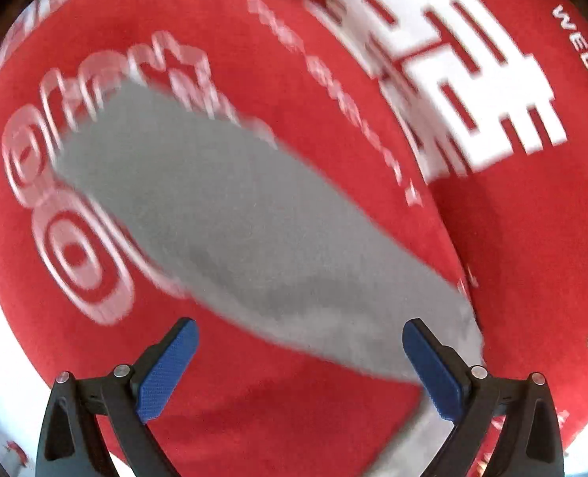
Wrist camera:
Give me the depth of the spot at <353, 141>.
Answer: 8.8in
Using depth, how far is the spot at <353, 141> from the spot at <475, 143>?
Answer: 6.6in
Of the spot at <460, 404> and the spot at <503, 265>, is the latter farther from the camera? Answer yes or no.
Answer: yes
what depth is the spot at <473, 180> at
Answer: 10.1in
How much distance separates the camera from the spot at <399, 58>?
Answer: 9.2in
